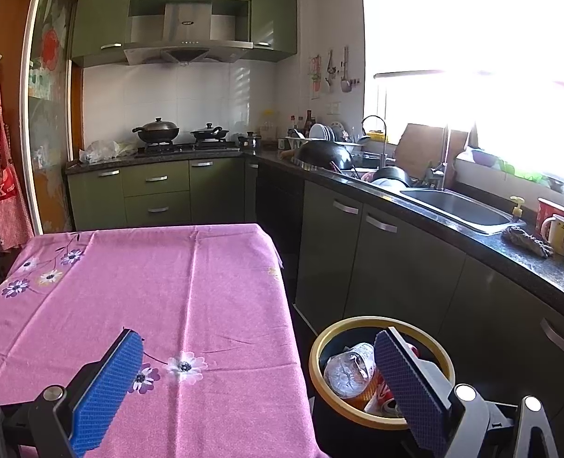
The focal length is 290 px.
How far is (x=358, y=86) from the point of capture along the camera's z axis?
5.373ft

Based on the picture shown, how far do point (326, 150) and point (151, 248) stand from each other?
1011 millimetres

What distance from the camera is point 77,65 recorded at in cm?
155.9

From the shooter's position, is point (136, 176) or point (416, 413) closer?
point (416, 413)

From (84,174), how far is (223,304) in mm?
1746

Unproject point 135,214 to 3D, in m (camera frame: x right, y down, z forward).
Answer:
(-1.024, -0.119, 1.825)

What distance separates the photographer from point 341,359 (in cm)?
36.8

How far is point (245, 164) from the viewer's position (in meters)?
2.037

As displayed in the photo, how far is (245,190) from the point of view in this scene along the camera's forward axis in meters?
2.048

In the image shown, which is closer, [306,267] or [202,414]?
[202,414]

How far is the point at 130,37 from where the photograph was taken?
1657mm

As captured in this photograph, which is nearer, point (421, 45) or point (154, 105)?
point (421, 45)

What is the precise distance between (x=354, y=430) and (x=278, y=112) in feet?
8.292

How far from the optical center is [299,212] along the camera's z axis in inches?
53.28

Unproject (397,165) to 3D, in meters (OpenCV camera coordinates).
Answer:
(0.589, -0.332, 1.356)

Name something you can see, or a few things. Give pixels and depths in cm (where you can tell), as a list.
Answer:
- red can [386,396]
- desk [146,300]: 42.0 cm
- yellow-rimmed trash bin [327,336]: 45.3 cm
- crushed plastic bottle [347,368]: 35.3 cm

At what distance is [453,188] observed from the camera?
1103 mm

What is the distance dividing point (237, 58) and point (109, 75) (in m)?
1.087
